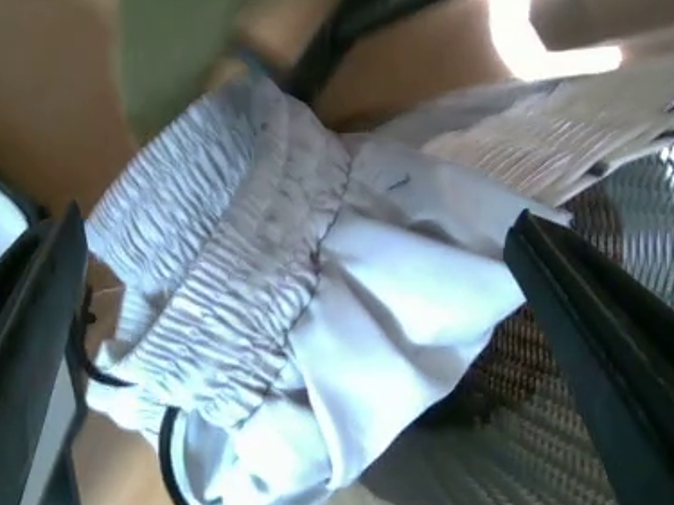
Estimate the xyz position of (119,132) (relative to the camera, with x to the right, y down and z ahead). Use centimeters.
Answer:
(-22.9, -12.7, 58.5)

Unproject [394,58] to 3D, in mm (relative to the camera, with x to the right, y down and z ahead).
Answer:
(63, -221, 676)

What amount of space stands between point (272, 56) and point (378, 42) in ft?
0.438

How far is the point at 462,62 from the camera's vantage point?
69.4 centimetres

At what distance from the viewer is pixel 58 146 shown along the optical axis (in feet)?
1.852

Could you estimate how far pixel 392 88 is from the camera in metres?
0.670

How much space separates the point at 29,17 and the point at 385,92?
385mm

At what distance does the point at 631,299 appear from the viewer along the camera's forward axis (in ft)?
0.394

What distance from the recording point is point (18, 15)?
528mm

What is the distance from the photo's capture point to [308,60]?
0.627 metres

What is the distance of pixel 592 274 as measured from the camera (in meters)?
0.130

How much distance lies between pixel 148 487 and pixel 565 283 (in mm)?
654

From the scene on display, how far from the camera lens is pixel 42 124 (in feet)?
1.820

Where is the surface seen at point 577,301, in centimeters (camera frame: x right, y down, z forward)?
(4.8, 1.0, 12.5)

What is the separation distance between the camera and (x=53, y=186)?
0.568m
